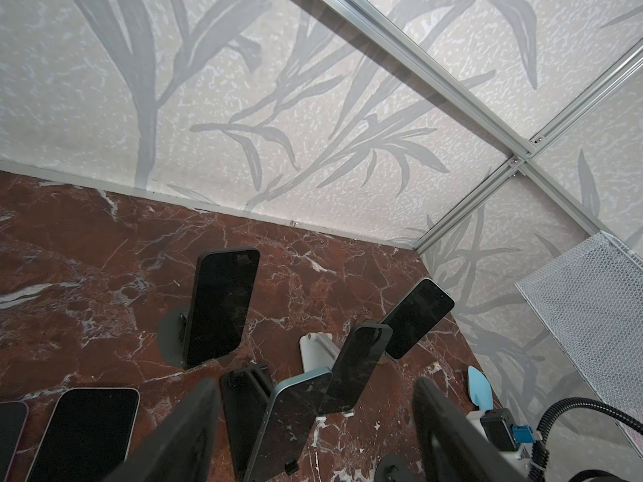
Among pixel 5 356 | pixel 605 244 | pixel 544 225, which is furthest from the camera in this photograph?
pixel 544 225

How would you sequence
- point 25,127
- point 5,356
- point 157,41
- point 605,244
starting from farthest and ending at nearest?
1. point 605,244
2. point 25,127
3. point 157,41
4. point 5,356

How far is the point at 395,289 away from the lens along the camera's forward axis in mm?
704

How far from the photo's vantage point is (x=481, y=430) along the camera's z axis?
310 mm

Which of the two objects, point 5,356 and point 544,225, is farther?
point 544,225

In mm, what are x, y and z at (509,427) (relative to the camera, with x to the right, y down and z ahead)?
(215, 200, 314)

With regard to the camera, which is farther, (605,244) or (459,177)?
(459,177)

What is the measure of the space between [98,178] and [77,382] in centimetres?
32.1

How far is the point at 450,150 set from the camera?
2.172 feet

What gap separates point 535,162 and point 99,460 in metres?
0.968

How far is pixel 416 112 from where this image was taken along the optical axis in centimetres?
55.3

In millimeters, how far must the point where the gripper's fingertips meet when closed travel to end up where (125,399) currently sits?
310

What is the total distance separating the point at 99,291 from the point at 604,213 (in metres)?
0.947

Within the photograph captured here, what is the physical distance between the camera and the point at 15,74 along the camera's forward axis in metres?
0.332

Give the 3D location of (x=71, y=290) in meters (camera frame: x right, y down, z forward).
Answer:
(-0.312, 0.057, 0.332)

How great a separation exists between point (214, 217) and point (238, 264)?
26.1cm

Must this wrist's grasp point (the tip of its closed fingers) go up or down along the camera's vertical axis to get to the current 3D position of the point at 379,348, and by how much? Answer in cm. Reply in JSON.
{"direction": "down", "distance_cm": 9.0}

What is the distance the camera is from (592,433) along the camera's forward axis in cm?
57.4

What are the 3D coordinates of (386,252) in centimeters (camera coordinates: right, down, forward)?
(18.8, 3.0, 78.7)

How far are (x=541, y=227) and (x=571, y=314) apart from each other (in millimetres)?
218

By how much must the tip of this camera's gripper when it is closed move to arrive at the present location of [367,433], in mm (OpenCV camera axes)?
(74, 233, 336)

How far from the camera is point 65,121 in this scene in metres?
0.384

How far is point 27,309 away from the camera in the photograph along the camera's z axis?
0.980 ft

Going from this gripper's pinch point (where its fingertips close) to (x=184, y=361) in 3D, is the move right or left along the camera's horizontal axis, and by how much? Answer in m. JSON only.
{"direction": "left", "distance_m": 0.158}

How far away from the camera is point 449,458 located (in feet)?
0.231

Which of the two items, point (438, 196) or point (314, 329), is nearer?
point (314, 329)

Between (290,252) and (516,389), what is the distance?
652 millimetres
